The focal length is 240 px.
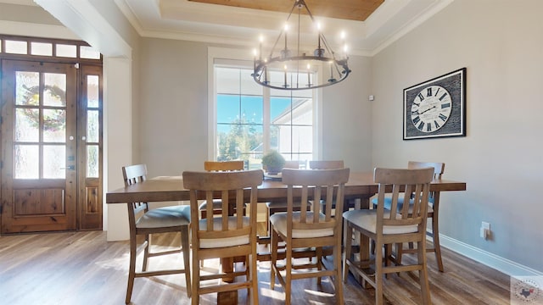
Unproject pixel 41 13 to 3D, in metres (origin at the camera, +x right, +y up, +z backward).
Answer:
(-2.92, 1.77, -3.09)

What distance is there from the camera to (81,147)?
3240 millimetres

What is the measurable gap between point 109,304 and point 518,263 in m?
3.24

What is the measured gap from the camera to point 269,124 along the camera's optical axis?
3.78 m

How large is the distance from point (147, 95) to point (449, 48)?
3.75 m

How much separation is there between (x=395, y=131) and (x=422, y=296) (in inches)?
94.7

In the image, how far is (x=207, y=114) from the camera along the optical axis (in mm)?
3525

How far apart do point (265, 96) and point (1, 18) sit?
344cm

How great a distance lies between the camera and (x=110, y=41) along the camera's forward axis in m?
2.54

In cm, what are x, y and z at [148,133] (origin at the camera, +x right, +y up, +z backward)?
(-170, 26, -336)

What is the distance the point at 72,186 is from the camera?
3223mm

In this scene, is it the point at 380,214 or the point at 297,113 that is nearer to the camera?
the point at 380,214

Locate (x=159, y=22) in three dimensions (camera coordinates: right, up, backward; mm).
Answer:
(-1439, 1680, -3137)

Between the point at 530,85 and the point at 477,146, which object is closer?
the point at 530,85

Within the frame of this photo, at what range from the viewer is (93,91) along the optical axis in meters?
3.29

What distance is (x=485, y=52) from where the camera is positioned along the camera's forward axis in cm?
231

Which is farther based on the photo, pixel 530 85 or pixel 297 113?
pixel 297 113

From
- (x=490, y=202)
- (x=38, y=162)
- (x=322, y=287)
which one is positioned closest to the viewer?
(x=322, y=287)

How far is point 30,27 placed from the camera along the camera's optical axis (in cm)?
306

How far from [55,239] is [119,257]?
1210 millimetres

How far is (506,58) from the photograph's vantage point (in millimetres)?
2146

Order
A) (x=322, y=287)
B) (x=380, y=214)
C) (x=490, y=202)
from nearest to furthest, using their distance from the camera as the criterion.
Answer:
(x=380, y=214) → (x=322, y=287) → (x=490, y=202)

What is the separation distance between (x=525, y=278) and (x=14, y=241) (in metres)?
5.18
